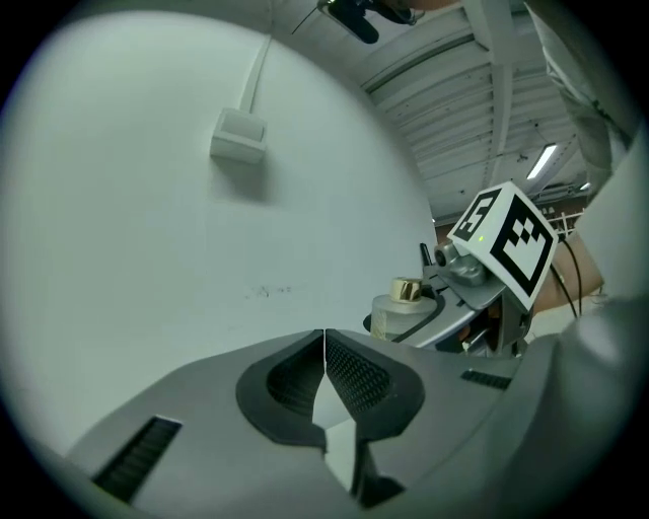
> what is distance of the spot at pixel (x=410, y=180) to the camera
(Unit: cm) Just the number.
102.1
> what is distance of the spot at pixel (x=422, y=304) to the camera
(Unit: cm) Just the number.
12.1
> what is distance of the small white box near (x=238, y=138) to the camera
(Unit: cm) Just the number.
17.5
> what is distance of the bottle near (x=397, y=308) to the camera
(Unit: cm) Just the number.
12.2
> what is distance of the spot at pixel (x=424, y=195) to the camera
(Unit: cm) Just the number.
137.1
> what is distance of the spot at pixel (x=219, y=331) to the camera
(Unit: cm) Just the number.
17.0
